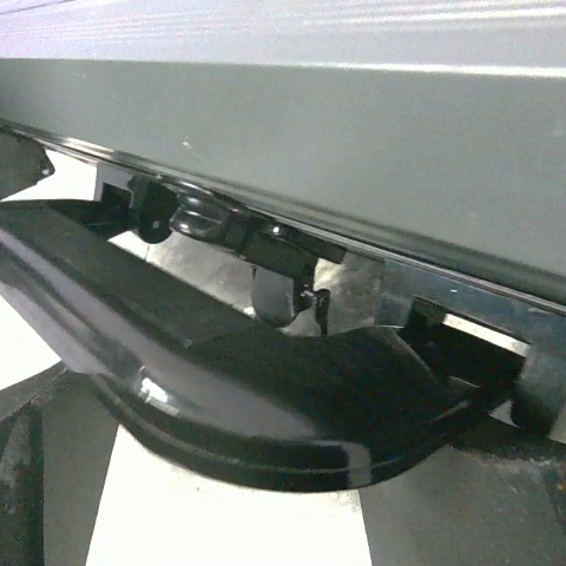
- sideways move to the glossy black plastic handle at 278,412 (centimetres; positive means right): +0.9
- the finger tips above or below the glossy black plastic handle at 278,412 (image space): above
